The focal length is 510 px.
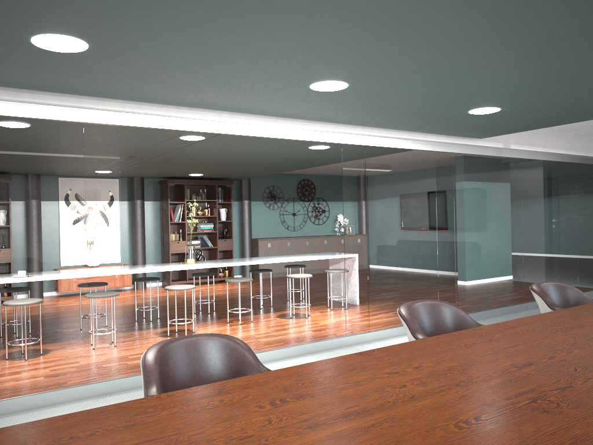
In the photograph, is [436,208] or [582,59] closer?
[582,59]

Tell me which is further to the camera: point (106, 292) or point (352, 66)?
point (106, 292)

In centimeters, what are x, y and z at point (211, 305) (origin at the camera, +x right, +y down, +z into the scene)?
(-121, 118, 728)

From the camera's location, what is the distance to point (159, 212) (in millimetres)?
9766

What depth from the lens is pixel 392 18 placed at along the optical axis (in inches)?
86.7

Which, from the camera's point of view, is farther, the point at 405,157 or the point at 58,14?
the point at 405,157

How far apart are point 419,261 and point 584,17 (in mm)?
3338

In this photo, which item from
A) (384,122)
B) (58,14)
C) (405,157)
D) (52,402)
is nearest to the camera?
(58,14)

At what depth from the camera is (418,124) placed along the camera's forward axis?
475 cm

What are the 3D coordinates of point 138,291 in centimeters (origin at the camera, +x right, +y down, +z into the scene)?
(-276, 121, 896)

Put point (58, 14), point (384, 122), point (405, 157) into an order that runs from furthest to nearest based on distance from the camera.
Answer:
point (405, 157), point (384, 122), point (58, 14)

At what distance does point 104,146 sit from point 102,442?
9.31ft

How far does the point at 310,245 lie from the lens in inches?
441

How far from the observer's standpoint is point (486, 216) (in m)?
5.93

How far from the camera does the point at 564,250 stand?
686 centimetres

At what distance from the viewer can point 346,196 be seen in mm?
4792

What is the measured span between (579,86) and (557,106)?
25.0 inches

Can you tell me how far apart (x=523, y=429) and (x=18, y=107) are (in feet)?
11.0

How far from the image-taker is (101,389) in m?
3.54

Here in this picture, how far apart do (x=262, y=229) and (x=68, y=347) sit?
25.1 ft

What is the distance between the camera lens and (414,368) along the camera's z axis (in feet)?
5.24

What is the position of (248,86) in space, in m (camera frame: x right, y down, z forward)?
(-0.30, -0.86, 3.25)

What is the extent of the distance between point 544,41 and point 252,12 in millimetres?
1476
